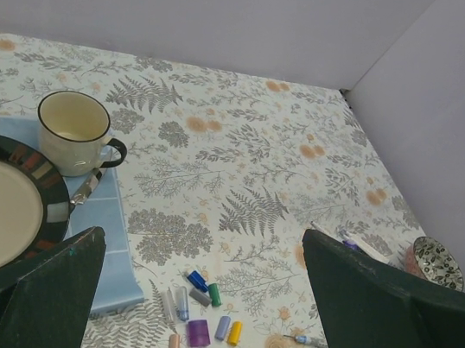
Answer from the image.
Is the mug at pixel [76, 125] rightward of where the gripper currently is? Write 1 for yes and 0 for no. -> 0
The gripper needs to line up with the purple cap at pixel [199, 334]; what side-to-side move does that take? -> left: 8 millimetres
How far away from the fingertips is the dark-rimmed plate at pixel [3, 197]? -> 372 millimetres
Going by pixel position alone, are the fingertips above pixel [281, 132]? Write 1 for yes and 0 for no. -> 0
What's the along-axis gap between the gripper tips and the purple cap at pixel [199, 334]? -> 56 millimetres
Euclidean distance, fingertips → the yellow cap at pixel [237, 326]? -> 350 millimetres
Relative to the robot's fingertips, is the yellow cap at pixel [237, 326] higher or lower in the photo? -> lower
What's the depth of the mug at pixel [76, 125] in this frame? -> 486 millimetres
